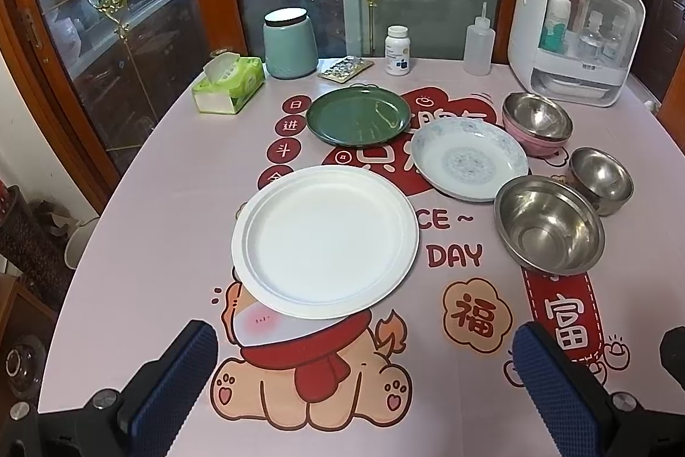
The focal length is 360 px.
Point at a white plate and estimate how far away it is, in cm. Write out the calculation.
Pixel: (325, 241)
Edge pixels: (231, 242), (419, 242)
Span in the image = 419 - 231 = 188 px
True span ≈ 23.2 cm
Depth = focal length * true span / span in the image = 360 * 23.2 / 188 = 44.4 cm
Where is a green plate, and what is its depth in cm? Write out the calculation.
Pixel: (357, 116)
Edge pixels: (305, 116), (410, 116)
Span in the image = 410 - 305 = 105 px
True span ≈ 17.7 cm
Depth = focal length * true span / span in the image = 360 * 17.7 / 105 = 60.7 cm
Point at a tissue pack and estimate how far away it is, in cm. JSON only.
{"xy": [227, 85], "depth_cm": 60.1}
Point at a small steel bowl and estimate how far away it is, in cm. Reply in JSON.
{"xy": [600, 180], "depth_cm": 44.3}
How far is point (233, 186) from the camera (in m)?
0.507
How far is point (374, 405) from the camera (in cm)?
31.5
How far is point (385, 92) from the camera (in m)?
0.614
